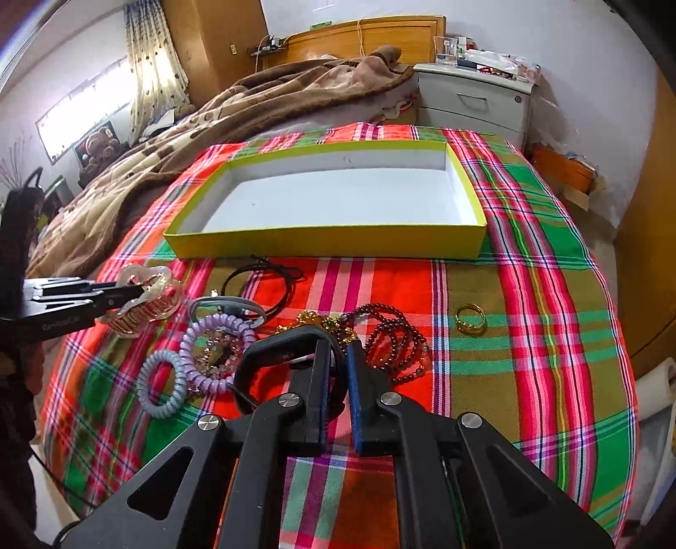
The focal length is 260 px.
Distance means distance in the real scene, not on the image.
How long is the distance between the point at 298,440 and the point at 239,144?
50.1 centimetres

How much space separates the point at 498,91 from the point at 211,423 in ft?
3.082

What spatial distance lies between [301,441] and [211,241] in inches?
7.48

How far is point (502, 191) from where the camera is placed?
222mm

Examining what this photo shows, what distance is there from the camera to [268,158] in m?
0.291

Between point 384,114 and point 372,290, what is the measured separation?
2.652 ft

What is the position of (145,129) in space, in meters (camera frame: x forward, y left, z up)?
(1.572, 1.734, 1.410)

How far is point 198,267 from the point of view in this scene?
220mm

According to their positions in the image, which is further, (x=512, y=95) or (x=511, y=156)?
(x=512, y=95)

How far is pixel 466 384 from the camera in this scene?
0.126m

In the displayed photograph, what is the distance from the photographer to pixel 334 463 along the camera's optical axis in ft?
0.365

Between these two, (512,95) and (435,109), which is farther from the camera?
(435,109)

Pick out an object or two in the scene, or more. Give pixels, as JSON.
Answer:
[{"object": "black band", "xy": [254, 359]}]

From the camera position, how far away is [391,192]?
243 mm

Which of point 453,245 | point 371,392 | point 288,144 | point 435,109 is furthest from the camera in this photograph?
point 435,109

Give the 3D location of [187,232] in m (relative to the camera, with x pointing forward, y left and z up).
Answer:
(0.244, 0.160, 0.055)

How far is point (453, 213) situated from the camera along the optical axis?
21.0 cm

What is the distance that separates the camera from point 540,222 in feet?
0.626
